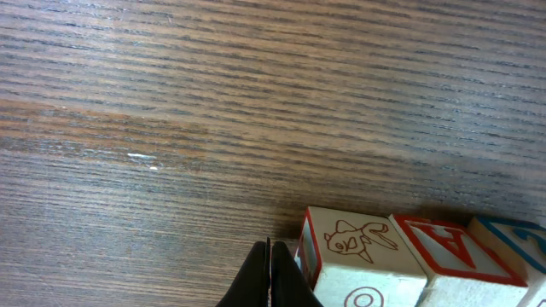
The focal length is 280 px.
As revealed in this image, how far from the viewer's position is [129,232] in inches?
4.13

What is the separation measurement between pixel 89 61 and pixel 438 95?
0.353ft

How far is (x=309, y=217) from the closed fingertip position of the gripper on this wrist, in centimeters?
1.8

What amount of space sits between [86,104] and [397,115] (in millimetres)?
99

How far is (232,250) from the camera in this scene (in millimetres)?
108

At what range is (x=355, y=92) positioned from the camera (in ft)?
0.28

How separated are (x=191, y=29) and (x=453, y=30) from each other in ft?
0.25

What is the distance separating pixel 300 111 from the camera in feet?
0.29

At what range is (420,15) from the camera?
0.08m

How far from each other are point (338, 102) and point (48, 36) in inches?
3.47

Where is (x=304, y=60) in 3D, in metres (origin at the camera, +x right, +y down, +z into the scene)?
(0.010, -0.028, 0.082)

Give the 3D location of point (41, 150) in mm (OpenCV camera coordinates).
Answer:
(-77, -1, 93)

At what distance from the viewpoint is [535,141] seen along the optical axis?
92 millimetres

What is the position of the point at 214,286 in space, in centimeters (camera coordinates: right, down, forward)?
(-2.3, 5.6, 11.5)

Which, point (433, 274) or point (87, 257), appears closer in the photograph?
point (433, 274)

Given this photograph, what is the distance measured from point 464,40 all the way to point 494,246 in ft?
0.22

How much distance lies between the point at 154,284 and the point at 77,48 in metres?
0.09

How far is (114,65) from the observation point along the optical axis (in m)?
0.08

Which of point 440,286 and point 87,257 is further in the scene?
point 87,257

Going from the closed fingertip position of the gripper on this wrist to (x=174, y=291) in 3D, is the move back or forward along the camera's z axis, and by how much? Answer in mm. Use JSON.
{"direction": "forward", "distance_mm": 21}

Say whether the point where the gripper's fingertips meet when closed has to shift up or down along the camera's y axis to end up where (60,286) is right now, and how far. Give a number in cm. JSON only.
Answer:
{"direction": "down", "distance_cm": 2.2}

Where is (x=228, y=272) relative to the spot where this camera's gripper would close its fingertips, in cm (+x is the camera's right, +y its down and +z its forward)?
(-1.7, 1.4, 1.7)

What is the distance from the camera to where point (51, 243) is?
107 millimetres

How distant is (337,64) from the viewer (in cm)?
8.3
